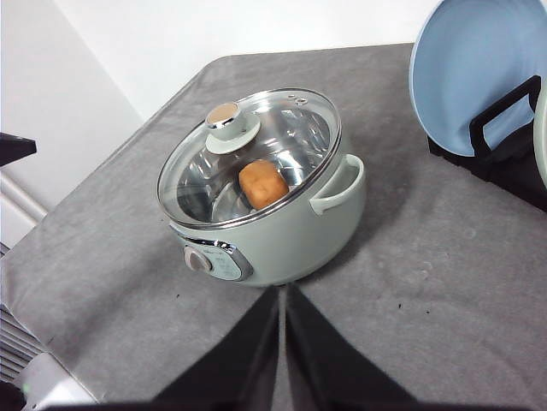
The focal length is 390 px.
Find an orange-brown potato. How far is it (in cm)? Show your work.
Pixel: (262, 184)
Opposite edges: (245, 192), (278, 173)
Size in pixels = √((278 - 245)² + (192 - 173)²) = 38 px
Real size ≈ 5.0 cm
Distance = focal length × real size / size in pixels = 390 × 5.0 / 38 = 51.3 cm
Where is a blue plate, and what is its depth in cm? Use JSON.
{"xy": [477, 47], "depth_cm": 46.8}
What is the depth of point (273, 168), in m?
0.498
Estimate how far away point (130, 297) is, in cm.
57.6
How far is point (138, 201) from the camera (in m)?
0.743
